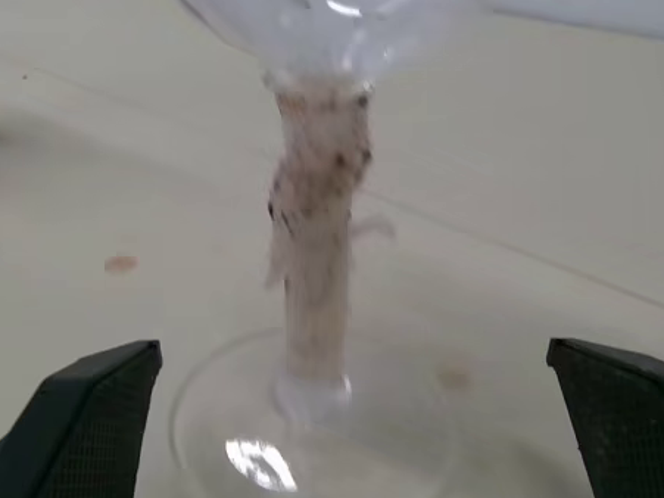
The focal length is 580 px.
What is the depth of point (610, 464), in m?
0.08
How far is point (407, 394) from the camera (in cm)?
15.7
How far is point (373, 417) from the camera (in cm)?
15.2
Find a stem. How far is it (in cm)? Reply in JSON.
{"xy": [326, 159], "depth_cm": 9.7}
